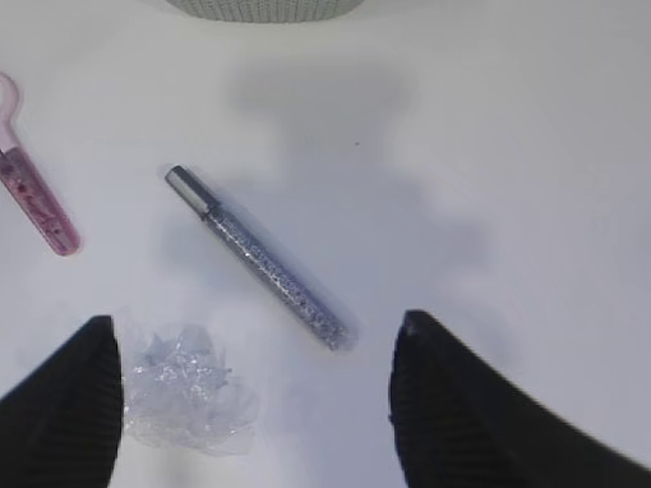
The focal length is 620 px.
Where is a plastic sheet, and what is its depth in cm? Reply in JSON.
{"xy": [188, 388], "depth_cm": 32.0}
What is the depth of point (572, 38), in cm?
35.8
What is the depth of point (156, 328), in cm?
32.9
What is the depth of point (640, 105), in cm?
34.6
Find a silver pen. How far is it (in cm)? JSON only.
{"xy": [257, 254], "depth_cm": 32.3}
